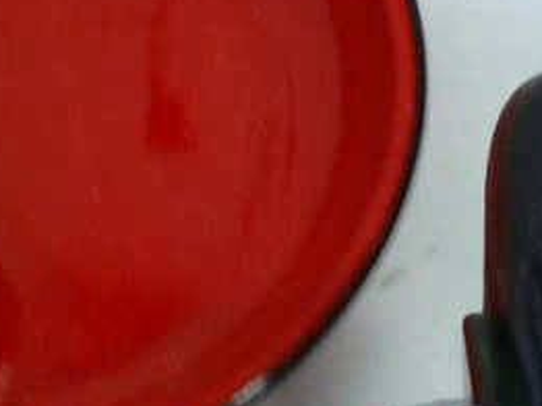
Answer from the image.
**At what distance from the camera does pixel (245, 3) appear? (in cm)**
39.0 centimeters

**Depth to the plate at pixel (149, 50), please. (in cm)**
39.2 centimeters

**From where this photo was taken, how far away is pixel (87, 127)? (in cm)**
38.3 centimeters

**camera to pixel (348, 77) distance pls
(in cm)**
37.6 centimeters

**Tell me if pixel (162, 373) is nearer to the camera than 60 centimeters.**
yep

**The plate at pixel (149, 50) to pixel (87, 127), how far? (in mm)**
31 millimeters

